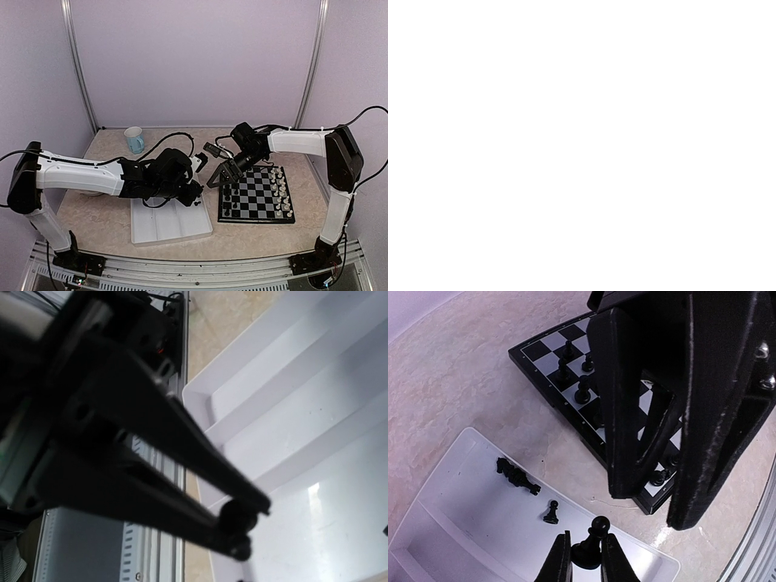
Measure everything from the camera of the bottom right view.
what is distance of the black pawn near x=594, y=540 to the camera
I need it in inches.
Close to 3.4 in.
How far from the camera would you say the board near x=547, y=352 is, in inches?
About 10.9 in.
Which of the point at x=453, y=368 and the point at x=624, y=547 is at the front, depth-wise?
The closer one is the point at x=624, y=547.
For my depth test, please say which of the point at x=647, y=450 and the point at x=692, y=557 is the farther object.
Probably the point at x=692, y=557.
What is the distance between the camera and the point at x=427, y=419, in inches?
That's 9.6 in.
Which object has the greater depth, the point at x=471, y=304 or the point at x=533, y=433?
Farther: the point at x=471, y=304
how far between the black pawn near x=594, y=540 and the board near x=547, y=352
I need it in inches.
About 10.1 in.
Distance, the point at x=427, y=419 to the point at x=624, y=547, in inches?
Estimated: 11.9 in.
